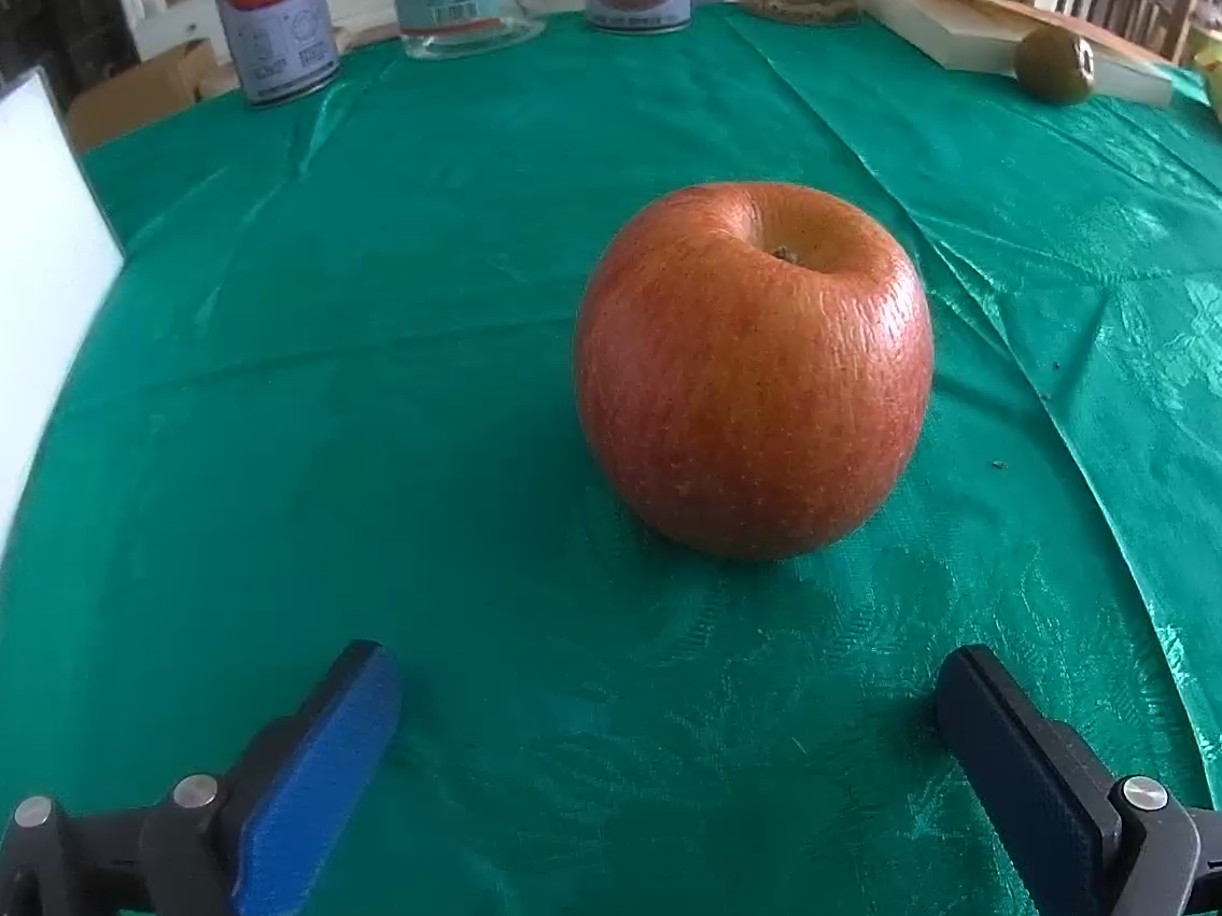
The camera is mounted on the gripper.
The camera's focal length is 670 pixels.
(1) Kindly provide the distance between the brownish-green fruit at (1051,65) and the red apple at (753,326).
Options: 22.2 cm | 33.2 cm
Solution: 33.2 cm
(2) Could a parallel gripper set to 9 cm close around the red apple?
Options: No | Yes
Solution: Yes
(3) Please tell me the depth of the red apple as seen from the camera.
Options: 29.8 cm | 4.9 cm | 16.4 cm | 9.0 cm
Solution: 9.0 cm
